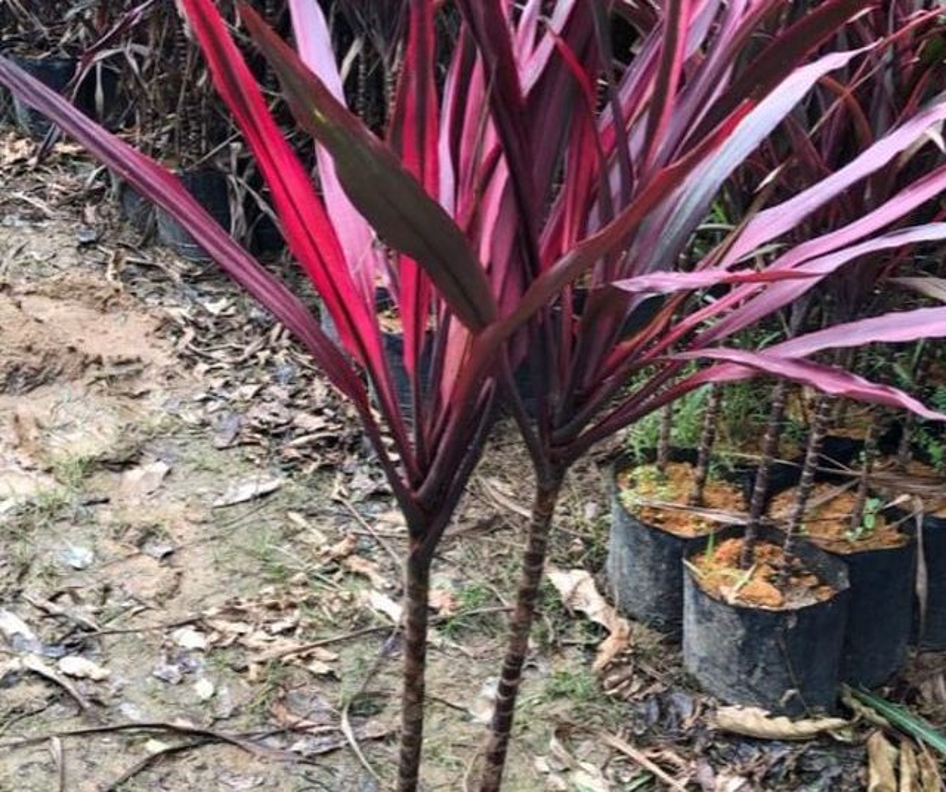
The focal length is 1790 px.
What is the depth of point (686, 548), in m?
2.323
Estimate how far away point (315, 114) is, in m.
1.392
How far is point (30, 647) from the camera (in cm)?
230.4
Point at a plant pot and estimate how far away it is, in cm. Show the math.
Position in the image: (869, 585)
Edge pixels: (849, 491), (887, 678)
Apparent size = √((887 − 849)² + (678 − 491)²) = 191 px
True size ≈ 24.6 cm
Distance from the camera = focal length × true size / apparent size = 1790 × 24.6 / 191 = 230.5 cm
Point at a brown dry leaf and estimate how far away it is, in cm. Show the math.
Position in the image: (773, 724)
Edge pixels: (716, 720), (847, 726)
Apparent size = √((847 − 716)² + (726 − 720)²) = 131 px
True size ≈ 16.3 cm
Distance from the camera = focal length × true size / apparent size = 1790 × 16.3 / 131 = 222.7 cm
